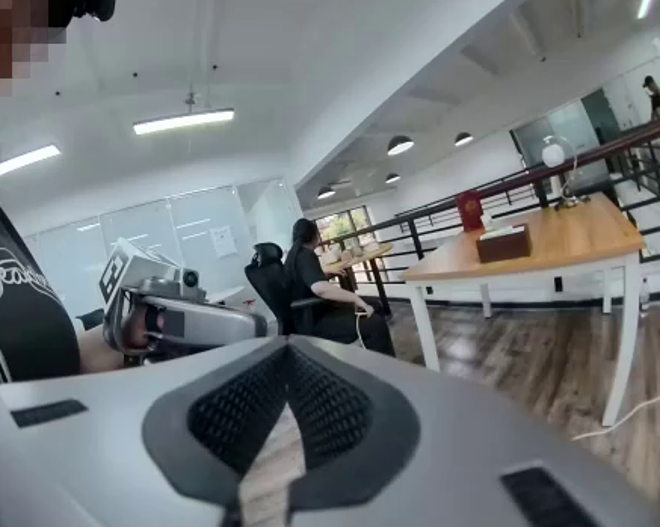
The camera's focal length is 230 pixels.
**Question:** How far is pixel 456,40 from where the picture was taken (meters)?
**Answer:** I'd estimate 1.259 m.

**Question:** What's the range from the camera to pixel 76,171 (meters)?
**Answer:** 2.004 m.

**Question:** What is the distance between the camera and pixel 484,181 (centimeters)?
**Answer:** Somewhere near 576.0 cm.

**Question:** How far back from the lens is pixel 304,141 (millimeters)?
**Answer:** Close to 3385 mm.

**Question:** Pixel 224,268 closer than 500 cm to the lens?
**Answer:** Yep

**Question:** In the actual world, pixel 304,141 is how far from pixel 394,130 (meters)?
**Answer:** About 3.738 m.

